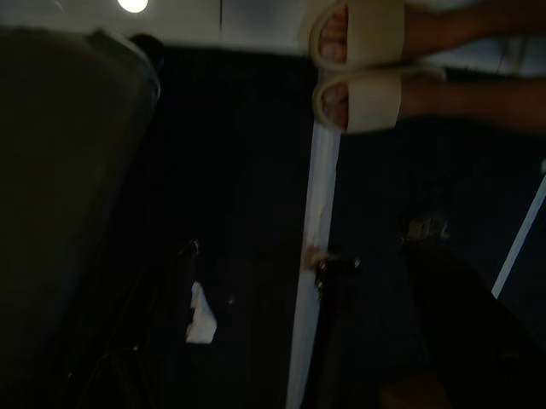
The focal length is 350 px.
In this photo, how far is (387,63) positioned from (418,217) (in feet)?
0.981

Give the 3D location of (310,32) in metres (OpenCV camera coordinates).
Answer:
(0.058, -0.263, 0.541)

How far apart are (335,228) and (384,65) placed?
0.283 metres

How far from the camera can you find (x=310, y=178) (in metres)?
0.593

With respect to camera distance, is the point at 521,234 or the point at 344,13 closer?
the point at 344,13

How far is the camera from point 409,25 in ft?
1.671

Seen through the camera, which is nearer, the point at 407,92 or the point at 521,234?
the point at 407,92

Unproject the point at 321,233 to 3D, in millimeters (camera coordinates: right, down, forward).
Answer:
(87, 61, 626)

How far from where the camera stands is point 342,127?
55.1 cm

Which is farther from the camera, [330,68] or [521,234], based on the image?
[521,234]

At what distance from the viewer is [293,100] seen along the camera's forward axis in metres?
0.557

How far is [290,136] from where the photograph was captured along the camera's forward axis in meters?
0.566

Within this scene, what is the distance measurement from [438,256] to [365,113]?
1.529 ft

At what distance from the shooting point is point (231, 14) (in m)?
0.523

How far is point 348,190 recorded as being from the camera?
612 millimetres

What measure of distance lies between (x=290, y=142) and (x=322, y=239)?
0.186 metres

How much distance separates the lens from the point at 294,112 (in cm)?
56.1

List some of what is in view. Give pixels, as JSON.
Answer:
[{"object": "small white scrap", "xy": [199, 313]}]
